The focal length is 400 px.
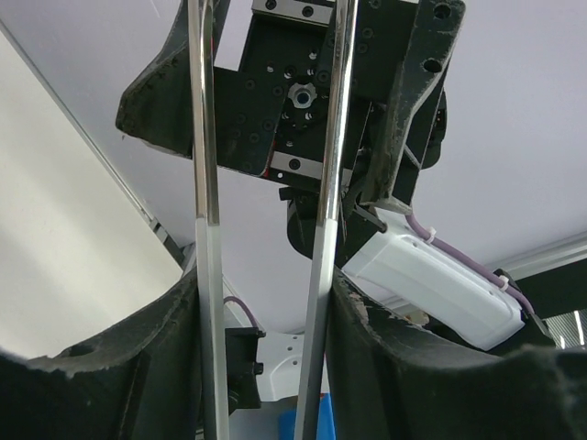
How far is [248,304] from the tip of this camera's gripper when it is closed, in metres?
0.691

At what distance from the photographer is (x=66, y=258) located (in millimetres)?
435

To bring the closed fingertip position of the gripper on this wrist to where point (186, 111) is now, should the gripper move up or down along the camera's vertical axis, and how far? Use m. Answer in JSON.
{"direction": "up", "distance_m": 0.064}

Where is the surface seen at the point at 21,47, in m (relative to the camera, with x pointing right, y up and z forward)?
(-0.379, 0.241, 0.526)

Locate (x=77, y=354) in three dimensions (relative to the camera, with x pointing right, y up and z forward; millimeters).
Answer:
(-38, -24, 67)

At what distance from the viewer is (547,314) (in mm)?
755

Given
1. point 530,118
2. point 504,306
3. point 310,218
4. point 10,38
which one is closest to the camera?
point 310,218

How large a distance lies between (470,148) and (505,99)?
0.083 metres

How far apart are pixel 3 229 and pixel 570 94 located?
748 millimetres

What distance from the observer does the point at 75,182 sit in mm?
497

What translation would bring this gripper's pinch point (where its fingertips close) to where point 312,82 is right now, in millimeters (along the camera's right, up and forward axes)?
(20, 90, 56)

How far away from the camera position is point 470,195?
2.224ft

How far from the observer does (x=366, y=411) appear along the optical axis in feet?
0.261

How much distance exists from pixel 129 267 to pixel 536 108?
632 millimetres

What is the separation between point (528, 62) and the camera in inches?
22.48

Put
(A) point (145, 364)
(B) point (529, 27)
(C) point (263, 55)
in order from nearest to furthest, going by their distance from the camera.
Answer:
(A) point (145, 364)
(C) point (263, 55)
(B) point (529, 27)

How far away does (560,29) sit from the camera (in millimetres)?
550

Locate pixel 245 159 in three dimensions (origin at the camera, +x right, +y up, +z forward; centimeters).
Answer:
(-2.5, 3.0, 20.0)

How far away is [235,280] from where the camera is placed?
0.785 metres

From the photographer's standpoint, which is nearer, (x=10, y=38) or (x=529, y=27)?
(x=10, y=38)

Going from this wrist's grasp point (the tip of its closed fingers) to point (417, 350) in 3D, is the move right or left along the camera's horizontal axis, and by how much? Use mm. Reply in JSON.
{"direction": "right", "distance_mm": 33}

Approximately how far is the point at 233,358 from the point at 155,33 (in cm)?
45.9

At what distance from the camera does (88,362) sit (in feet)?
0.199

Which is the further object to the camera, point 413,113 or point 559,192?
point 559,192

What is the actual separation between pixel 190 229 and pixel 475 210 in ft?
1.644

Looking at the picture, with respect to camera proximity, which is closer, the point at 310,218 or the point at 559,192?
the point at 310,218

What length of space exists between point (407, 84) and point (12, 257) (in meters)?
0.396
